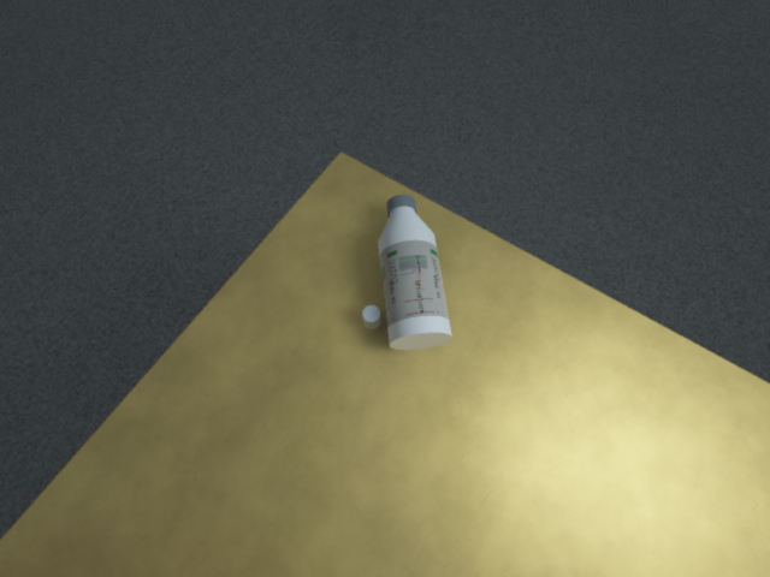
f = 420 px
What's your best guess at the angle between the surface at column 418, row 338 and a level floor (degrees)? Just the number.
89

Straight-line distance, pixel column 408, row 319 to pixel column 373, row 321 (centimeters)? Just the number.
4.4

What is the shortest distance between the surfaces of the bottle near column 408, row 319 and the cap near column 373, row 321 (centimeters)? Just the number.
0.5

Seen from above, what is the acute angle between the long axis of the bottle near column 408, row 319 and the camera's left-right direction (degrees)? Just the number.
84

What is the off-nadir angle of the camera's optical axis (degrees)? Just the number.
22

